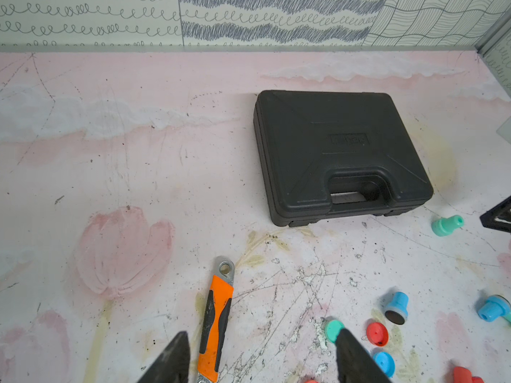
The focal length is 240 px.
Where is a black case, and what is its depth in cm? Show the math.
Position in the image: (334, 142)
Edge pixels: (336, 92), (350, 215)
Span in the image = √((350 − 336)² + (215 − 92)²) = 124 px
Real span ≈ 18.3 cm
Depth = focal length × real span ÷ span in the image = 240 × 18.3 ÷ 124 = 35.4 cm
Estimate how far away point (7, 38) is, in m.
0.392
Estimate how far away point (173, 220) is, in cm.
32.2
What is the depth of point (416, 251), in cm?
37.3
